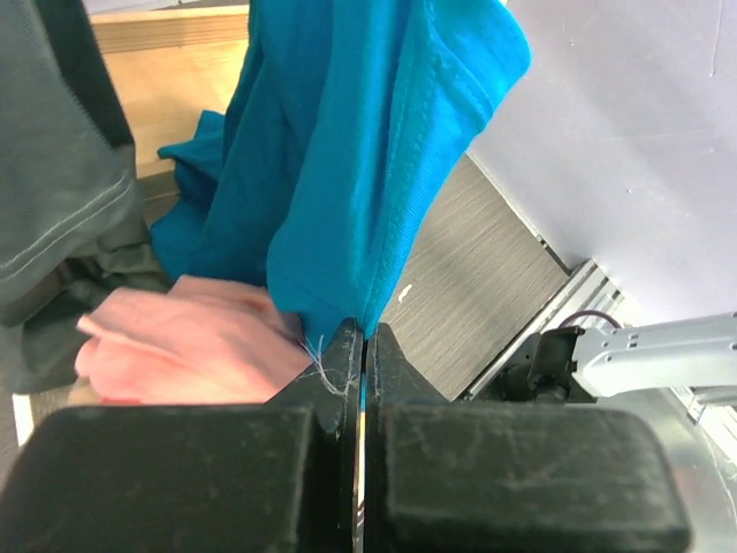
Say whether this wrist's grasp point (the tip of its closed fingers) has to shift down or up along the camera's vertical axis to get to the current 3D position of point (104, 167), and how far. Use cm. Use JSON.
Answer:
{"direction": "up", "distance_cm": 6.4}

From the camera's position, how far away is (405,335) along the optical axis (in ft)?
1.97

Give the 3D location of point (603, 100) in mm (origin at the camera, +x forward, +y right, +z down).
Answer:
(644, 340, -256)

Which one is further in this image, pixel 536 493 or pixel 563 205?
pixel 563 205

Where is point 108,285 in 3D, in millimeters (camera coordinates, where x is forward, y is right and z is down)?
(415, -241, 6)

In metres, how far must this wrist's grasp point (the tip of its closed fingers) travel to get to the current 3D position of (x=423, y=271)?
0.51

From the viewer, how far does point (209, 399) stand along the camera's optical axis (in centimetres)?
26.8

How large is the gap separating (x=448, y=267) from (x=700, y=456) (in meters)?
0.52

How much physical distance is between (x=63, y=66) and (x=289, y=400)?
288 millimetres

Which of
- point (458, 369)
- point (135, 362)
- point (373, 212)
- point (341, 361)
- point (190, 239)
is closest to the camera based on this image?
point (341, 361)

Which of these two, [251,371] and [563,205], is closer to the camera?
[251,371]

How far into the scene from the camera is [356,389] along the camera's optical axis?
0.09m

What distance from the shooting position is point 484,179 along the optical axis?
30.43 inches

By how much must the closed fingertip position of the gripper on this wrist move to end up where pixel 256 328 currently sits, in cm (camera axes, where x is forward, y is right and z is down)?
(15.2, -7.3, 1.7)

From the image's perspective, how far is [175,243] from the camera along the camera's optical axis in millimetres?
493

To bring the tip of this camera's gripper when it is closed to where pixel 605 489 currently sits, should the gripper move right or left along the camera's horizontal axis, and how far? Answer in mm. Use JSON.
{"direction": "right", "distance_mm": 19}

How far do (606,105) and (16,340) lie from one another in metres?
0.75

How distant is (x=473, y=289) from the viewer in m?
0.67

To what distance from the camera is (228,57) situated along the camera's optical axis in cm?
66.6

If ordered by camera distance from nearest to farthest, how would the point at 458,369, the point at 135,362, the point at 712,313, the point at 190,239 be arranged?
the point at 135,362 < the point at 190,239 < the point at 458,369 < the point at 712,313

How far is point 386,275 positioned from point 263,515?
0.11 metres

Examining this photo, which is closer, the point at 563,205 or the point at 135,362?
the point at 135,362

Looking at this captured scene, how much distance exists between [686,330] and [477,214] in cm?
37.5

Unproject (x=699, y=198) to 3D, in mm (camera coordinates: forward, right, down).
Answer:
(622, 462, -111)

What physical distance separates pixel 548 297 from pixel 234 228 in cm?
56.2

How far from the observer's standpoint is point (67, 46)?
0.858 feet

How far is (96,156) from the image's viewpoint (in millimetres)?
182
